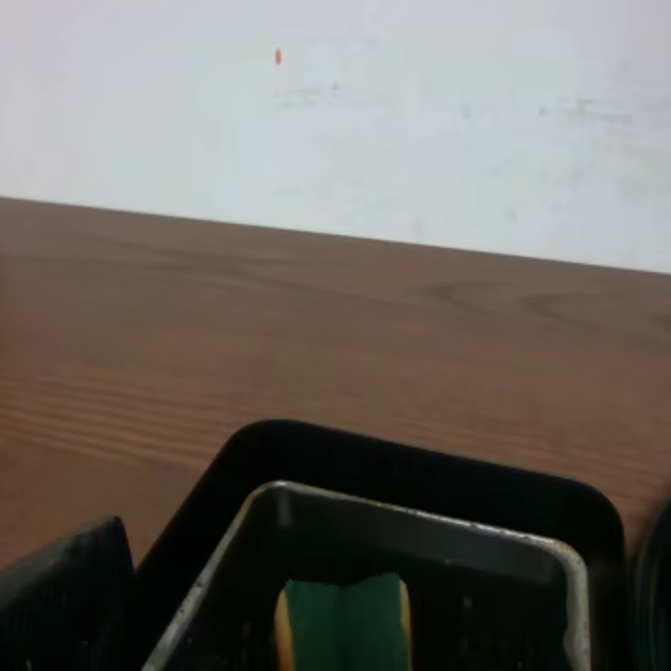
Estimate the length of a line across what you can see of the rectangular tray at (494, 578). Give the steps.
True size ≈ 17.9 cm
Opposite edges: (200, 575), (586, 575)
Apparent size = 586 - 200 = 386 px
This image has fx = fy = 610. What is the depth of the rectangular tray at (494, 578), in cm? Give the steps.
Distance = focal length × true size / apparent size = 610 × 17.9 / 386 = 28.3 cm
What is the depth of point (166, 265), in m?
0.547
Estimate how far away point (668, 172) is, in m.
0.556
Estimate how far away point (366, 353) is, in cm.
44.8
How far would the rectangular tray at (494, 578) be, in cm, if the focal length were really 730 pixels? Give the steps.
Distance = focal length × true size / apparent size = 730 × 17.9 / 386 = 33.9 cm
